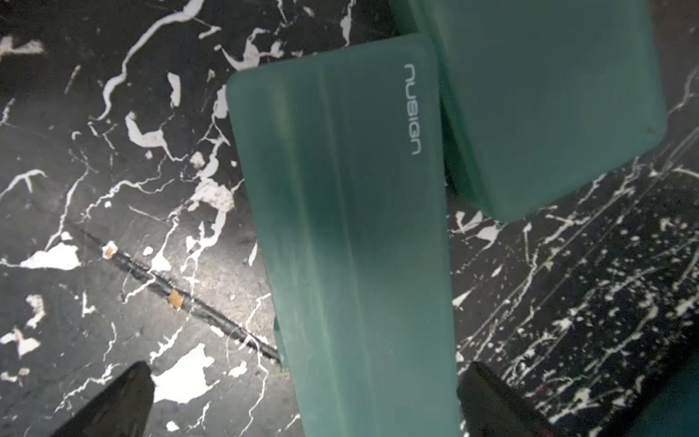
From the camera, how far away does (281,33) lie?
0.110 metres

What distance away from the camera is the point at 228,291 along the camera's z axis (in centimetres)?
13.6

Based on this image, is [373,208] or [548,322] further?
[548,322]

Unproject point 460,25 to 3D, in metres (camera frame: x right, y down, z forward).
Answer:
(0.033, -0.056, 0.099)

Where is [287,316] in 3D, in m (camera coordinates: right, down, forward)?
(-0.023, 0.033, 0.116)

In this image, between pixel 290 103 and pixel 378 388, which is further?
pixel 378 388

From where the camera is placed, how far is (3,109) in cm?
9.7

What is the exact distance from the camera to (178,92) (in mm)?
108

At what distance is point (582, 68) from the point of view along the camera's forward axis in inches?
4.39

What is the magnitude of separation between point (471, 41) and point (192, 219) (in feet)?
0.383

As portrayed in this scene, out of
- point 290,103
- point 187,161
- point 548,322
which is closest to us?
point 290,103

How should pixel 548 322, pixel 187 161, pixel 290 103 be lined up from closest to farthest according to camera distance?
pixel 290 103 → pixel 187 161 → pixel 548 322

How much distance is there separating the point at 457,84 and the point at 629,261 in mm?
139

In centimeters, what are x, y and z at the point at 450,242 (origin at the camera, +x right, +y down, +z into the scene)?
(4.5, 1.0, 15.3)

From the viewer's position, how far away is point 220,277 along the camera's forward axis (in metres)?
0.134

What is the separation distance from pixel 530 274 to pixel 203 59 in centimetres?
17.2

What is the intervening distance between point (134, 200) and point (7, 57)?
0.061m

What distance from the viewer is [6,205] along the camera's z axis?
0.106m

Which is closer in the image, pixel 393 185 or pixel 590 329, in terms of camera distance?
pixel 393 185

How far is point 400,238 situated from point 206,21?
0.100 metres

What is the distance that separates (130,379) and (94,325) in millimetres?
67

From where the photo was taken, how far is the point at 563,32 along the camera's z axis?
107 millimetres

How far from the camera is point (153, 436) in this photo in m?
0.151
